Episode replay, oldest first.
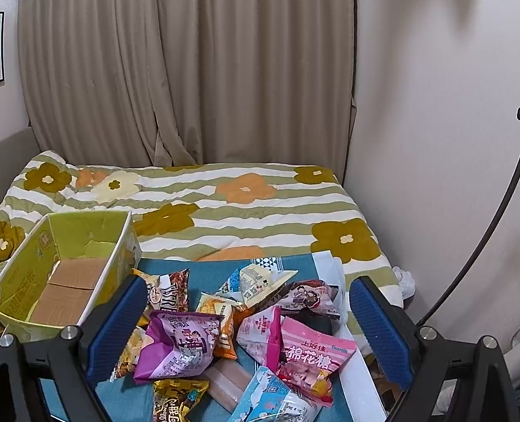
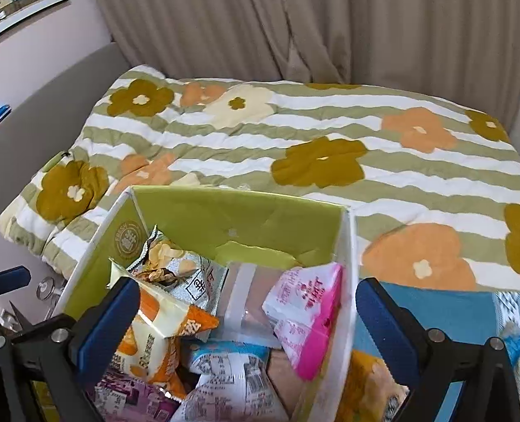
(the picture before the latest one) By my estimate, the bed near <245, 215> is 1.02 metres from the camera.
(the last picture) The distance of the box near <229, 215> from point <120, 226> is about 0.12 metres.
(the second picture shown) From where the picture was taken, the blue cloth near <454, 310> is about 0.23 metres away.
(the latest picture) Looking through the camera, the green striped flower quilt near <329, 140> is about 0.72 metres away.
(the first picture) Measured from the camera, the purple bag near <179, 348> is 0.26 metres away.
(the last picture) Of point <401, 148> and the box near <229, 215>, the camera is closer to the box near <229, 215>.
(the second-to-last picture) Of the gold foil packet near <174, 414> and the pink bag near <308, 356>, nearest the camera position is the gold foil packet.
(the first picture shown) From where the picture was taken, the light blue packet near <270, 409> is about 0.23 metres away.
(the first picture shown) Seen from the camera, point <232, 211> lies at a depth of 1.04 metres.
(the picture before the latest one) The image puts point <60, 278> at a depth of 0.44 metres.
